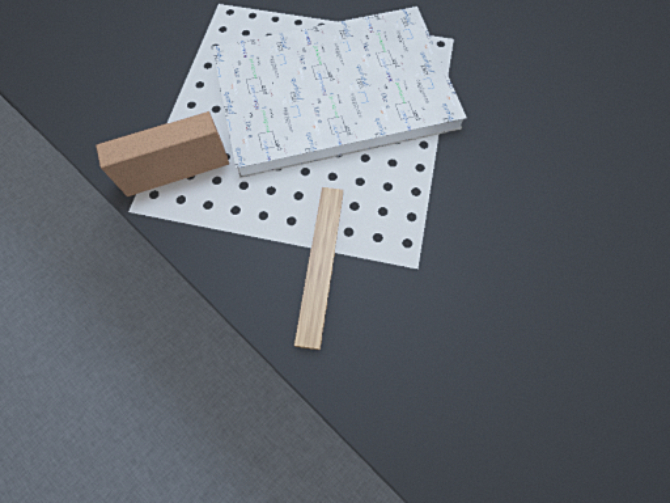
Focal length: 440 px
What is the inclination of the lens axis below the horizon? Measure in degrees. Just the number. 68
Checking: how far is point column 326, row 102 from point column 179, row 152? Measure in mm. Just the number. 160
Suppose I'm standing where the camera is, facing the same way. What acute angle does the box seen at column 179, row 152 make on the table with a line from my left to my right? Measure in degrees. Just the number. 21
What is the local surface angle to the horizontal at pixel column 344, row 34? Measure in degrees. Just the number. 0
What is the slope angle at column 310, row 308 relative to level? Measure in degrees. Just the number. 0
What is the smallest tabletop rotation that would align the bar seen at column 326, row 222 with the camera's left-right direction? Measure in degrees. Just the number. 82
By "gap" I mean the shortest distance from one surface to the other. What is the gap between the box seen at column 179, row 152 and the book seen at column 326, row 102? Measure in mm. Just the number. 7
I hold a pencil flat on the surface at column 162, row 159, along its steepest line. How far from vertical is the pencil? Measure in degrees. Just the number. 0
